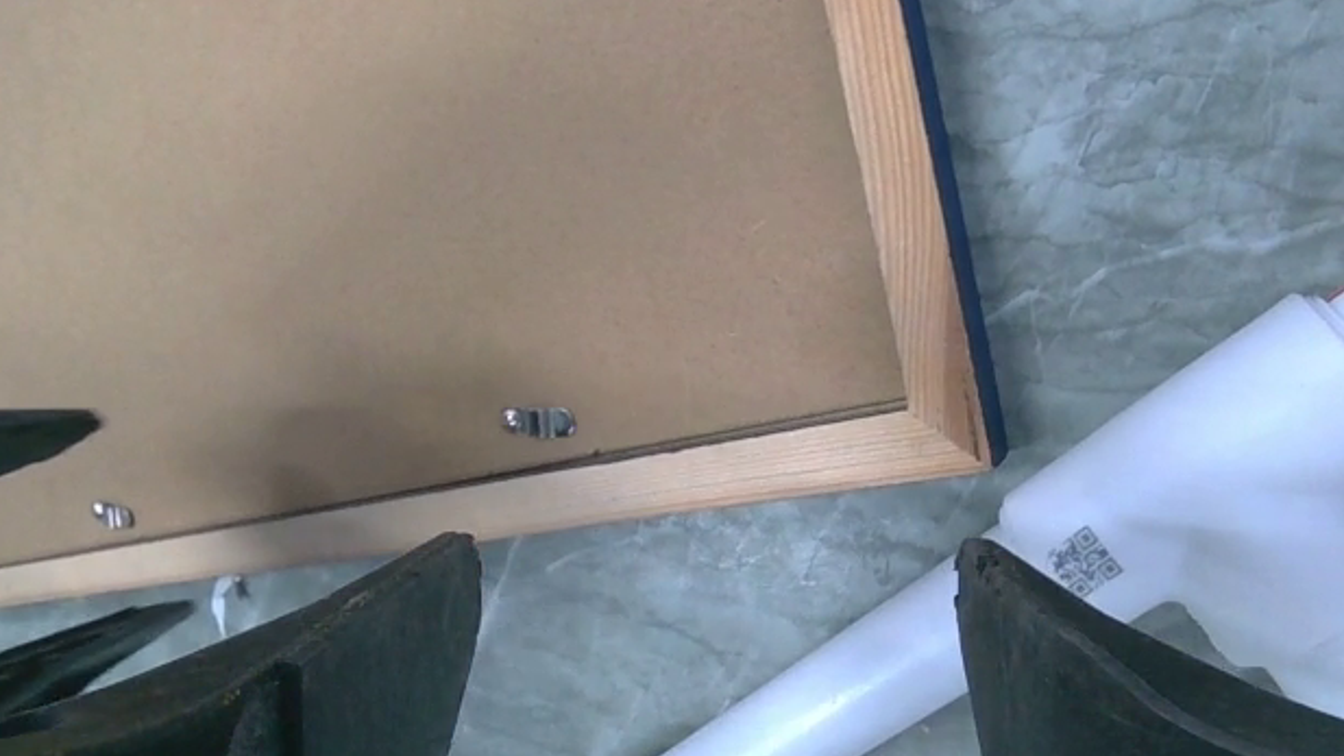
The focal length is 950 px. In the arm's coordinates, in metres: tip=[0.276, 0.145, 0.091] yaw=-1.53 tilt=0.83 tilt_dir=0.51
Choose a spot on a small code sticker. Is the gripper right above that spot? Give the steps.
Small code sticker: pixel (1083, 563)
Spot straight below the gripper: (855, 484)
Offset right in the picture ≈ 0.049 m
Offset up in the picture ≈ -0.007 m
Picture right, in the arm's axes = (cos(yaw), sin(yaw)) = (cos(-1.53), sin(-1.53)) = (0.041, -0.999)
Picture up, in the arm's axes = (-sin(yaw), cos(yaw)) = (0.999, 0.041)
Move = offset right × picture right + offset up × picture up = 0.049 × (0.041, -0.999) + (-0.007) × (0.999, 0.041) = (-0.005, -0.049) m
Target = tip + move = (0.276, 0.145) + (-0.005, -0.049) = (0.271, 0.096) m
Distance to move = √((-0.005)² + (-0.049)²) = 0.049 m
Lined up (within 0.02 m)? 0.049 ≥ 0.02, so no
